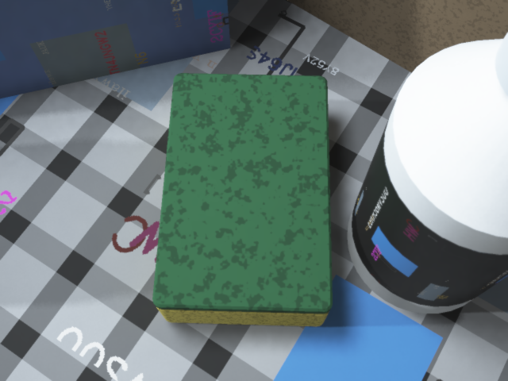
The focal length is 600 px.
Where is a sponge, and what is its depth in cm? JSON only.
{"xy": [246, 202], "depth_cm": 24.8}
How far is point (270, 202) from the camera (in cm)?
24.8
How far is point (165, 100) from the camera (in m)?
0.307
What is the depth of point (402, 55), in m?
0.307
